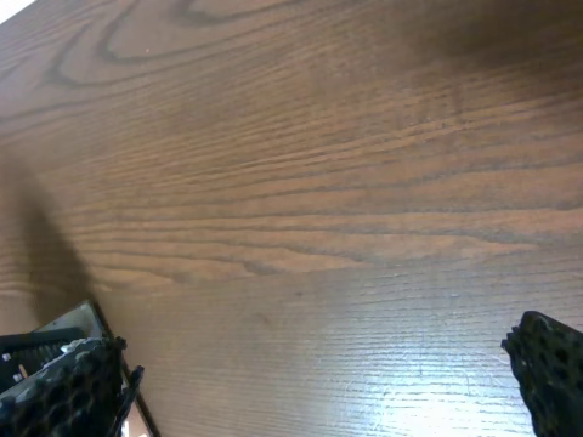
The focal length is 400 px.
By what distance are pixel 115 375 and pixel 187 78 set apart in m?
0.314

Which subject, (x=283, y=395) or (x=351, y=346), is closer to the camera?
(x=351, y=346)

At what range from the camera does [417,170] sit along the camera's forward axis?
262 mm

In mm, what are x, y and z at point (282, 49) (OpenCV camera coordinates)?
(-7, -135, 312)

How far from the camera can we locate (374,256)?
0.903 feet

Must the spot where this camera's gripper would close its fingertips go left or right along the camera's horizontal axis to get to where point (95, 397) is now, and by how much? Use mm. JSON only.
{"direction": "left", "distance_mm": 45}

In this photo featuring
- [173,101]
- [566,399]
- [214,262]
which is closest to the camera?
[566,399]

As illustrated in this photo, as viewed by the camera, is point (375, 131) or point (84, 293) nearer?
point (375, 131)

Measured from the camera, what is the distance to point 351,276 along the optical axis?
0.930 ft

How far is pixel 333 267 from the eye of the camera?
0.290 m

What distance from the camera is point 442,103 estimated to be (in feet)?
0.836

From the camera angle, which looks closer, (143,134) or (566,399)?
(566,399)

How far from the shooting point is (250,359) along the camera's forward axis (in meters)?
0.323

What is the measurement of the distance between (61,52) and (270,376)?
0.419 meters

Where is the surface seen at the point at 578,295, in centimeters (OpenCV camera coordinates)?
(16.4, 4.4, 21.9)

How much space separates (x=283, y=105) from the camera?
1.021 feet

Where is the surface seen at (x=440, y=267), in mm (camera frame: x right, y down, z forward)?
(98, 32, 255)

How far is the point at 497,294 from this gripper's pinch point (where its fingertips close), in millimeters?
190

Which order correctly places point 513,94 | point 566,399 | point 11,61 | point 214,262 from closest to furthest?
point 566,399
point 513,94
point 214,262
point 11,61

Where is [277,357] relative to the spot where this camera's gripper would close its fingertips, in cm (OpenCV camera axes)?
(-1.3, 7.5, 21.7)

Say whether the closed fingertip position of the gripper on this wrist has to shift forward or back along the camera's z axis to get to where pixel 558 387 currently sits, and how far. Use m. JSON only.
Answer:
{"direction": "back", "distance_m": 0.018}

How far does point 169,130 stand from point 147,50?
0.285 feet

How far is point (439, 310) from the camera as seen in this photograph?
254 mm

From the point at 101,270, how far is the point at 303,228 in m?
0.237

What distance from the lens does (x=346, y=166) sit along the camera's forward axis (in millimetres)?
286

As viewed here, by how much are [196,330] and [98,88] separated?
273mm

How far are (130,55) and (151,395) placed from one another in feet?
1.090
